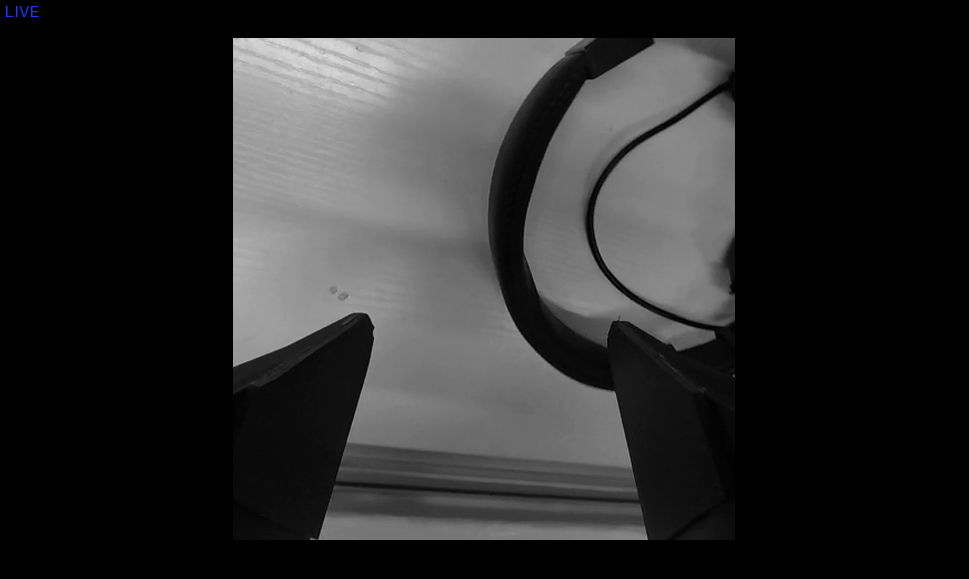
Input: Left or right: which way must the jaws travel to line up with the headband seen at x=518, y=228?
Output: right
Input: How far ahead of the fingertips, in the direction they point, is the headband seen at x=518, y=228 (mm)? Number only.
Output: 38
